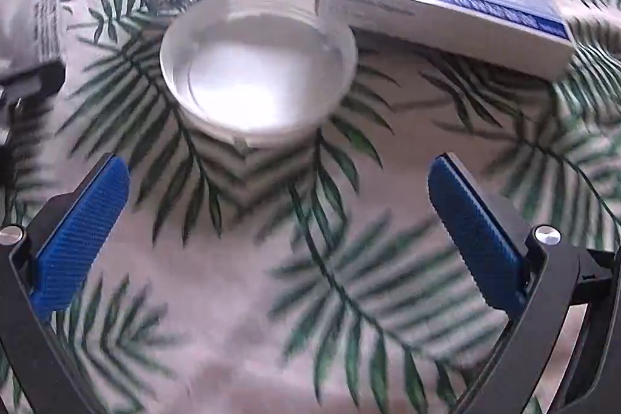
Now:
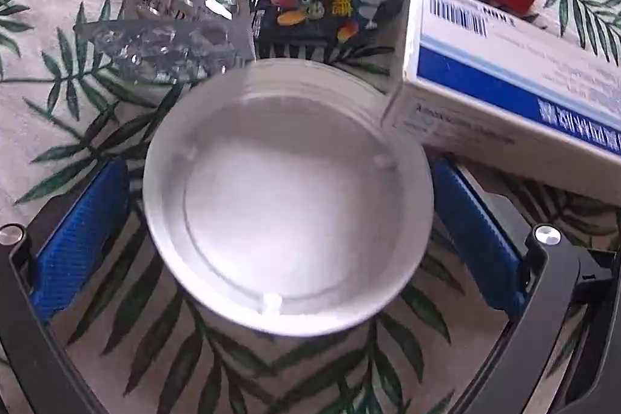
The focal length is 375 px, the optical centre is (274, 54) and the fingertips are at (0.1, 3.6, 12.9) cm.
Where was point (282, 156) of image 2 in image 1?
[257, 49]
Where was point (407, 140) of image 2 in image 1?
[337, 25]
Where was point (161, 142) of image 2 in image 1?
[172, 37]
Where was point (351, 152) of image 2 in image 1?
[306, 43]
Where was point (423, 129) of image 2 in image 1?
[344, 12]
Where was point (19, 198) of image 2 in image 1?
[71, 94]
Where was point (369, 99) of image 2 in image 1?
[310, 4]
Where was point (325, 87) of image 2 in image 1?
[283, 1]
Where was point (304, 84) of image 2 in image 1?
[269, 1]
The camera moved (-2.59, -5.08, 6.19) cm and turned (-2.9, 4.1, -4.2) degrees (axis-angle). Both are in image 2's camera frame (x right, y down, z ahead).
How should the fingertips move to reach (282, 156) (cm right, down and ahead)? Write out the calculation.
In image 1: (257, 49)
Lens distortion: small
With the camera's turn undone = (257, 49) rotated by (2.9, -4.1, 4.2) degrees = (231, 28)
Shift in y = 28 - 156 = -128 px
Pixels from centre = 28 - 54 = -26 px
Depth = (focal length × move down - pixels from centre × move ahead) / shift = (375 × (-5.08) - (-26) × 6.19) / (-128) = (-1905 - (-160.94)) / (-128) = -1744.06 / (-128) = 13.6 cm
Right of the camera = (x - centre x) × depth / focal length = (282 - 274) × 13.6 / 375 = 0.3 cm
Down from the camera = (y - centre y) × depth / focal length = (156 - 54) × 13.6 / 375 = 3.7 cm
From the fingertips = (right, down, depth) - fingertips = (0.3, 3.7, 13.6) - (0.1, 3.6, 12.9) = (0.2, 0.1, 0.7) cm
Between the fingers? maybe
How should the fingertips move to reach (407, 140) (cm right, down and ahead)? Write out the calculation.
In image 1: (337, 25)
Lens distortion: small
With the camera's turn undone = (337, 25) rotated by (2.9, -4.1, 4.2) degrees = (313, 10)
Shift in y = 10 - 140 = -130 px
Pixels from centre = 10 - 54 = -44 px
Depth = (focal length × move down - pixels from centre × move ahead) / shift = (375 × (-5.08) - (-44) × 6.19) / (-130) = (-1905 - (-272.36)) / (-130) = -1632.64 / (-130) = 12.6 cm
Right of the camera ≈ 4.7 cm
Down from the camera ≈ 3.1 cm
From the fingertips = (right, down, depth) - fingertips = (4.7, 3.1, 12.6) - (0.1, 3.6, 12.9) = (4.6, -0.5, -0.3) cm
Between the fingers? maybe
